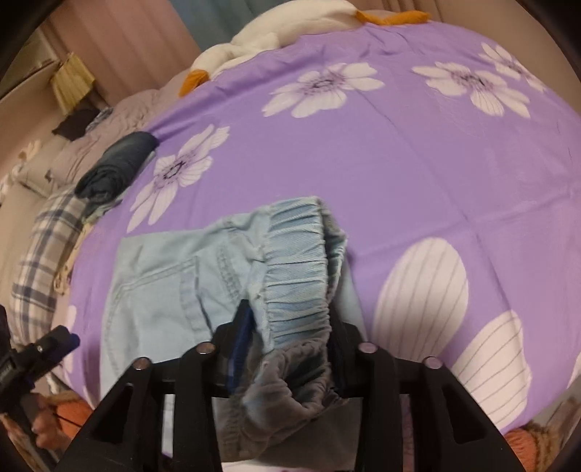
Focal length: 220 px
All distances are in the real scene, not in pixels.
* **range the spot at <165, 377> to the spot at <190, 102>:** 63.1 cm
* **the spot at <329, 144> to the spot at <413, 141> dist:** 9.3 cm
* **line length the spot at <435, 287> to the spot at <229, 93>:** 57.9 cm
